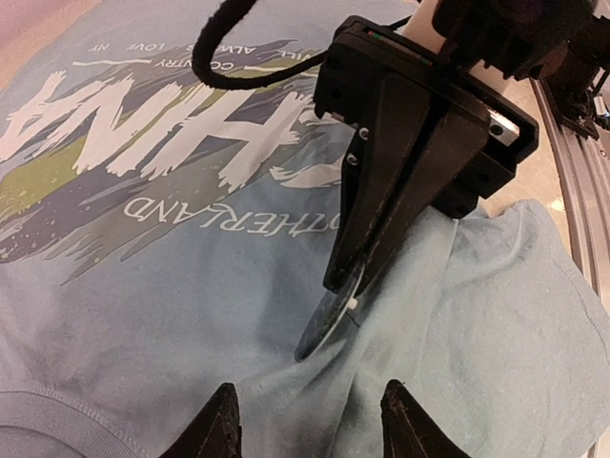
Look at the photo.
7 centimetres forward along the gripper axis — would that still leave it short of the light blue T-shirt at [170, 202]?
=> Yes.
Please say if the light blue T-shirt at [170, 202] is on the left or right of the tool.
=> Left.
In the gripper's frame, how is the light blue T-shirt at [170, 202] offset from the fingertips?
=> Left: 7.8 centimetres, then up: 2.1 centimetres, then forward: 10.7 centimetres.
